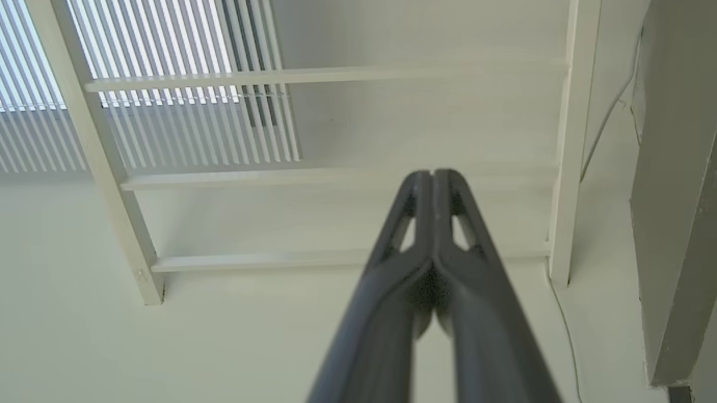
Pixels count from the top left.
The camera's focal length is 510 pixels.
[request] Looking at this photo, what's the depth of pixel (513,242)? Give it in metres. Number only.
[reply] 1.011
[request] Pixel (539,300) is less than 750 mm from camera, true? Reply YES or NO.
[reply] NO
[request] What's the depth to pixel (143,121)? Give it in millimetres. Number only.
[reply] 1092
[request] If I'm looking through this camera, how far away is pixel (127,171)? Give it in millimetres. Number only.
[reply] 1157
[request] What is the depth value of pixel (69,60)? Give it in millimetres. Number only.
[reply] 883
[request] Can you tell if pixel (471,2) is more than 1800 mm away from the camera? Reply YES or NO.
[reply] NO
